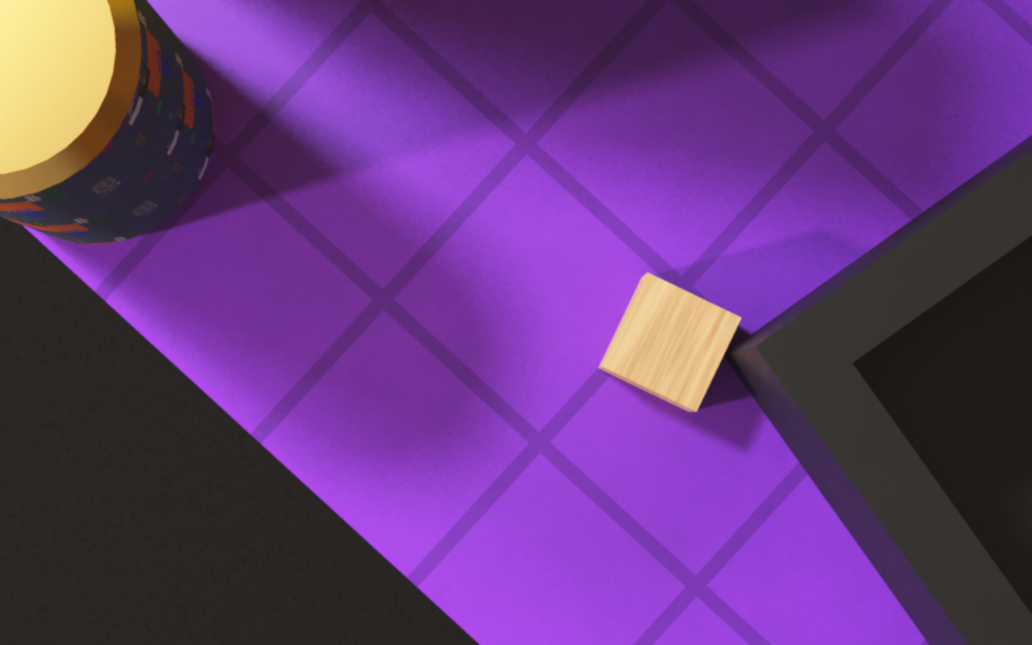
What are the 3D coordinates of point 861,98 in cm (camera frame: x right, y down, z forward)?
(7.8, -5.0, 60.9)

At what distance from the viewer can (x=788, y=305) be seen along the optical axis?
0.61 meters

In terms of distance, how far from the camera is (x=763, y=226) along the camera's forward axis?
60.8cm

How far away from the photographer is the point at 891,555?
55.3 centimetres

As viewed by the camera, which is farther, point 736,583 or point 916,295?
point 736,583

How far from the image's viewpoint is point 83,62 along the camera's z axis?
1.554 ft

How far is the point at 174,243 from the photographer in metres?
0.61

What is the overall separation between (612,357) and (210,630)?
82.1 cm

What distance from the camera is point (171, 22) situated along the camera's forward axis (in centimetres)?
60.9

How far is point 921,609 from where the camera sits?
571 mm

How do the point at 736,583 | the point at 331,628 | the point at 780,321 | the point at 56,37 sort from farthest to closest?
the point at 331,628 → the point at 736,583 → the point at 780,321 → the point at 56,37

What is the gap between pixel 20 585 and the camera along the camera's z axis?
1372mm

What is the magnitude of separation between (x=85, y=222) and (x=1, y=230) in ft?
2.79

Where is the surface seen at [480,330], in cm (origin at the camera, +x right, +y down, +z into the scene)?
(-0.8, 0.2, 60.7)

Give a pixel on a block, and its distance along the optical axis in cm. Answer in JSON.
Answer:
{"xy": [669, 343], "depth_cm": 58.5}

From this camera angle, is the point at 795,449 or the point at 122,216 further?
the point at 795,449

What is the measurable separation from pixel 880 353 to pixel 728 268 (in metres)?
0.04
